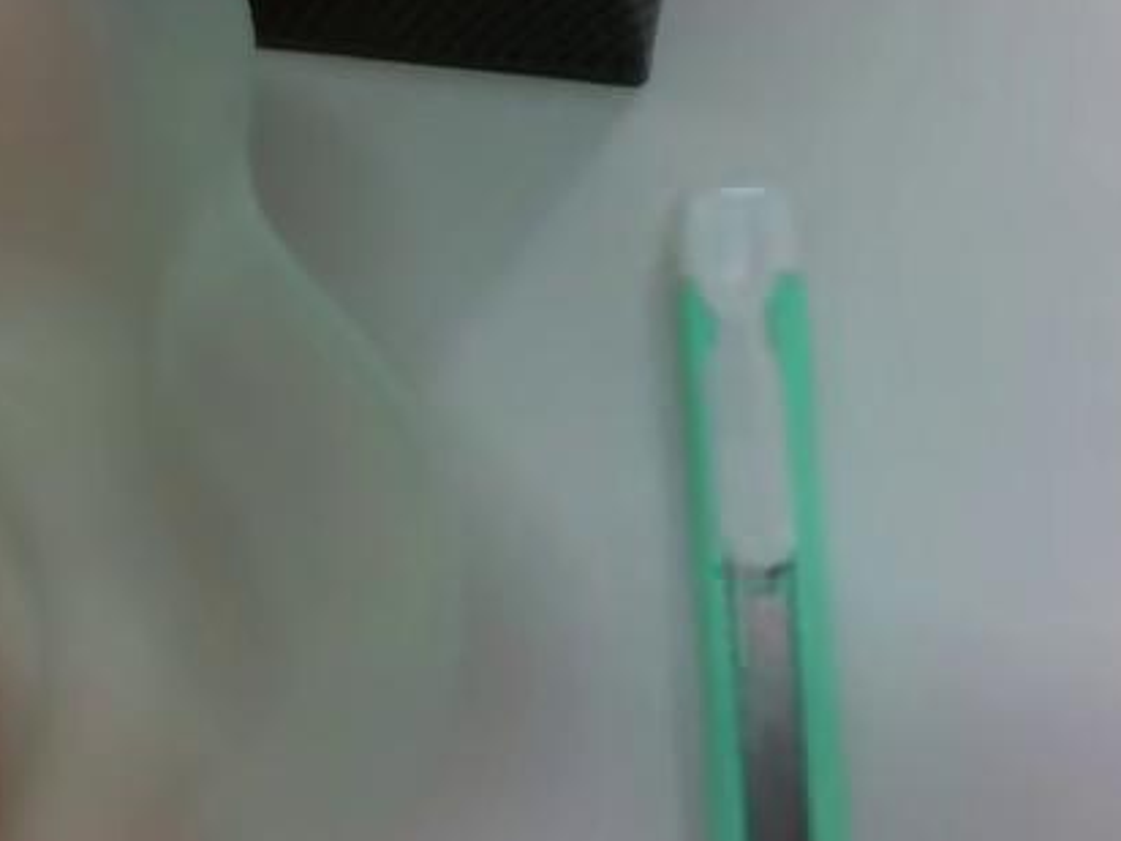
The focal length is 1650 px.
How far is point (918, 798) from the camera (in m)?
0.20
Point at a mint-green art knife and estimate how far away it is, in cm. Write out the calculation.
Position in the image: (776, 777)
Opposite edges: (695, 562), (823, 555)
Span in the image = √((823 − 695)² + (562 − 555)²) = 128 px
Actual span ≈ 1.5 cm
Distance = focal length × actual span ÷ span in the image = 1650 × 1.5 ÷ 128 = 19.3 cm
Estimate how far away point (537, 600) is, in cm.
21.0
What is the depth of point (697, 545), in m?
0.21
